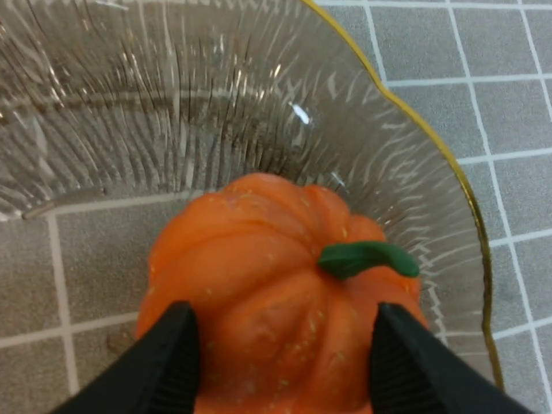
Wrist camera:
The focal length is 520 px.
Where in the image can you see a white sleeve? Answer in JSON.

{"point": null}

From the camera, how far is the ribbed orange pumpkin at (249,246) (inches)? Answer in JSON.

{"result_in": 4.6}

